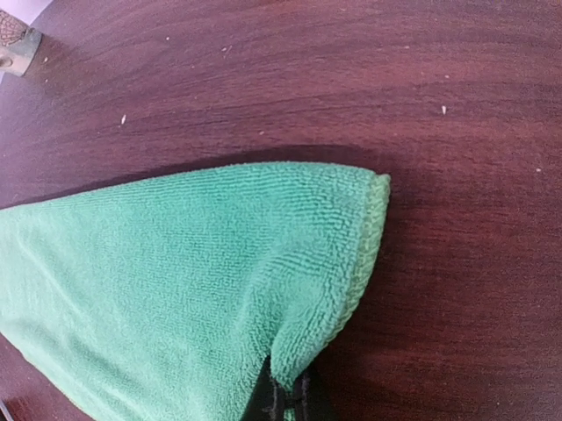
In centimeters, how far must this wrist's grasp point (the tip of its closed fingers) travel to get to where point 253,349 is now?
1.4

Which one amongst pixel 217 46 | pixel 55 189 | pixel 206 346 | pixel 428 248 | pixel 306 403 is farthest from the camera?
pixel 55 189

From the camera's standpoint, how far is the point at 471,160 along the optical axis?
0.265ft

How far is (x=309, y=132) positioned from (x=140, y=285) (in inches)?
3.92

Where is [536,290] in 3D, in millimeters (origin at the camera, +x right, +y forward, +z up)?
(79, 67, -26)

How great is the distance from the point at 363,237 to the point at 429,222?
0.074ft

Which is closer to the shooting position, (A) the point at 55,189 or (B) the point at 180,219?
(B) the point at 180,219

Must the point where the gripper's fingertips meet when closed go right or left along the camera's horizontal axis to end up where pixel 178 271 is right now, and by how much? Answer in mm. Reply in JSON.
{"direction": "left", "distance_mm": 45}

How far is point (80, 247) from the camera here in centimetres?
14.6

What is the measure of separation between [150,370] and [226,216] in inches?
3.32

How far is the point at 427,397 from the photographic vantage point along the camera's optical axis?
0.250ft

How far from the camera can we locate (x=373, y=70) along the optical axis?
0.096 metres

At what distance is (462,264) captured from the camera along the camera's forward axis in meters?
0.079

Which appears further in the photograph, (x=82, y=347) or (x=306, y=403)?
(x=82, y=347)

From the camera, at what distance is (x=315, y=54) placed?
0.106m

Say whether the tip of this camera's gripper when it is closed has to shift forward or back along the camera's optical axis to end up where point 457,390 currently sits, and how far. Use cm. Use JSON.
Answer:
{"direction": "back", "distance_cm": 1.9}

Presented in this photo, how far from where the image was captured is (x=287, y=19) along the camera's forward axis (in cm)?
11.3

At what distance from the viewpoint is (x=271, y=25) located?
0.379 feet

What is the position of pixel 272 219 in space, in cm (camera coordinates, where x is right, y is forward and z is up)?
(-0.4, 9.7, -0.4)

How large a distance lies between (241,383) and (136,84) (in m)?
0.162

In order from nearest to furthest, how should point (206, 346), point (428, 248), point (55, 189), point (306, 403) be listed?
point (306, 403), point (428, 248), point (206, 346), point (55, 189)

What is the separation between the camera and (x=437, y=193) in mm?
84

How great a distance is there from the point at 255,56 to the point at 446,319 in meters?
0.124

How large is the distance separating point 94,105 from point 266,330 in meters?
0.183

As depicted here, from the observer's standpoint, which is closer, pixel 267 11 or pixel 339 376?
pixel 339 376

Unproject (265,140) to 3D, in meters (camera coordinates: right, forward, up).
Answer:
(-0.007, 0.109, 0.025)

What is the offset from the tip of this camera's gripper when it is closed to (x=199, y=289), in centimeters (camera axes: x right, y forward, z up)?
(-3.5, 1.7, 2.3)
